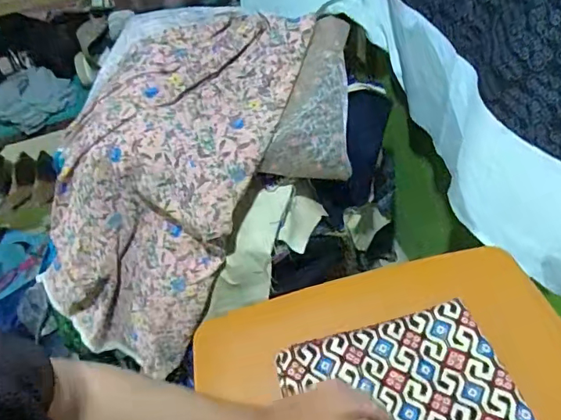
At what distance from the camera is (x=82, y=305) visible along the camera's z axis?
94.7cm

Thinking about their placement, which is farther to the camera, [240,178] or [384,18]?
[384,18]

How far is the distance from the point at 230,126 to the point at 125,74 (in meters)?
0.225

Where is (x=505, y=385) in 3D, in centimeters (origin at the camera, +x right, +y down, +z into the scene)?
(26.0, 20.3, 56.5)

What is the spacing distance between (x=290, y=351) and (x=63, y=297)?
1.878ft

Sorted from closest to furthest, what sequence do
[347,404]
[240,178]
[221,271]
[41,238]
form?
[347,404]
[240,178]
[221,271]
[41,238]

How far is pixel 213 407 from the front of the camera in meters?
0.473

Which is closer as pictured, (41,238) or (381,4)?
(381,4)

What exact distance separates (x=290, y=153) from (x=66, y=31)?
76.8cm

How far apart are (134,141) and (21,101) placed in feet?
1.883

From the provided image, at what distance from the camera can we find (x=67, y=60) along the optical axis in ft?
4.054

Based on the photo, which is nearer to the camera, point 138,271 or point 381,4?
point 138,271

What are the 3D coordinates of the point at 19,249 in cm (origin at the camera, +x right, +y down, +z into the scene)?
(-93.6, 14.0, 169.5)

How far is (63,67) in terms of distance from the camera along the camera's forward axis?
4.074 feet

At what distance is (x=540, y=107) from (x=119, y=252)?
2.325 feet

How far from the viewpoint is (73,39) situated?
3.968 ft

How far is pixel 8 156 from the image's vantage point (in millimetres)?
1569

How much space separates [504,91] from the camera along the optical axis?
0.646m

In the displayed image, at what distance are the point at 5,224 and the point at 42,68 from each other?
74.5 cm

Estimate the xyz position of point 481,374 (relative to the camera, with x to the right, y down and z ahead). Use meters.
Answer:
(0.238, 0.194, 0.578)

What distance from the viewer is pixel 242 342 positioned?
2.364ft

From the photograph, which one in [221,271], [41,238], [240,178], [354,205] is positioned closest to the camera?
[240,178]

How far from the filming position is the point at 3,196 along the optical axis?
5.043 feet
